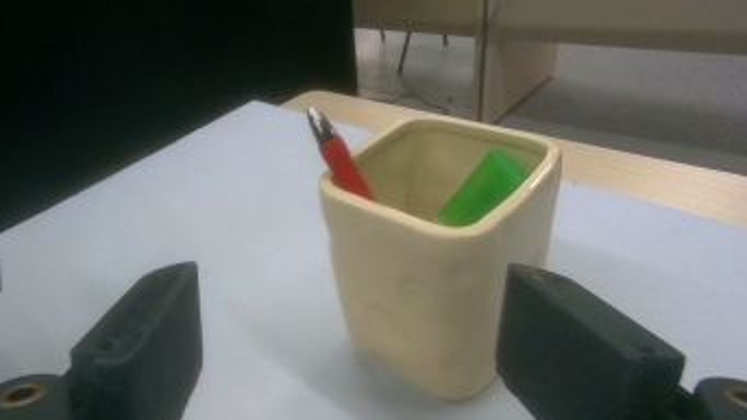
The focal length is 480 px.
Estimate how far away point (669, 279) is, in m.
0.276
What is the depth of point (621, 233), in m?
0.312
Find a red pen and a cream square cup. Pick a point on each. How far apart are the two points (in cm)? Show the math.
Red pen: at (334, 151), depth ≈ 20.4 cm
Cream square cup: at (421, 268), depth ≈ 18.6 cm
Offset across the image ≈ 6.0 cm
Depth offset = 20.4 - 18.6 = 1.8 cm
Total distance = √(offset across the image² + depth offset²) = √(6.0² + 1.8²) = 6.3 cm
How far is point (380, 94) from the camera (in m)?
2.283
